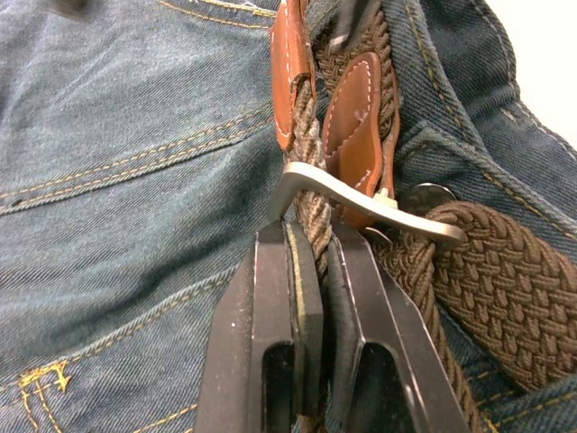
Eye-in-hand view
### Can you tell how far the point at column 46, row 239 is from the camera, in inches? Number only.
5.7

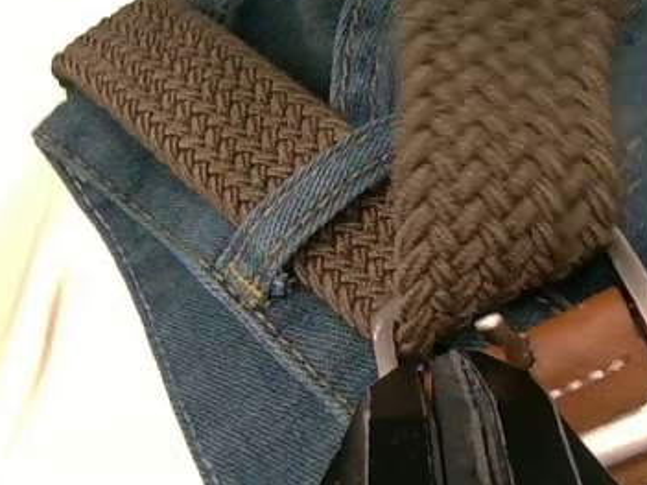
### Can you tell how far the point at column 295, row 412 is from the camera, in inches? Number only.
4.9

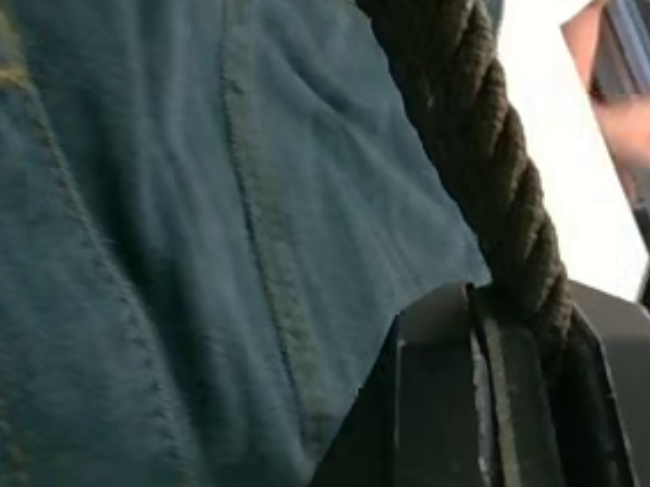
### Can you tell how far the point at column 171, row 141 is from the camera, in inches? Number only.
8.5

